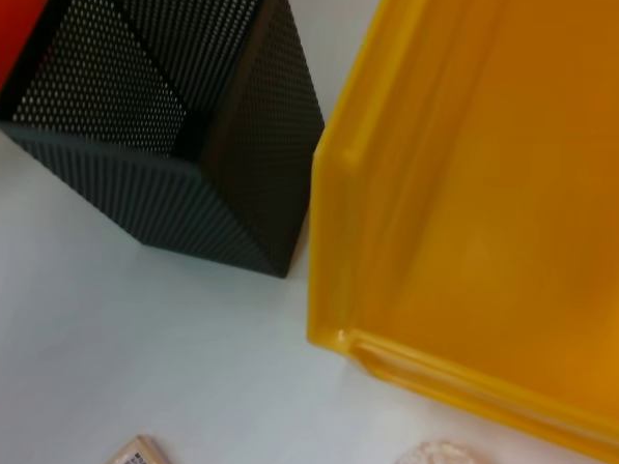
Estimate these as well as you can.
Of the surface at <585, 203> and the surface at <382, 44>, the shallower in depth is the surface at <382, 44>.
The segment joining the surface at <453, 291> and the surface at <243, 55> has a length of 13 centimeters.
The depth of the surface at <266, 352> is 25 centimeters.
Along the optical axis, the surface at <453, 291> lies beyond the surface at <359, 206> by 9 centimeters.
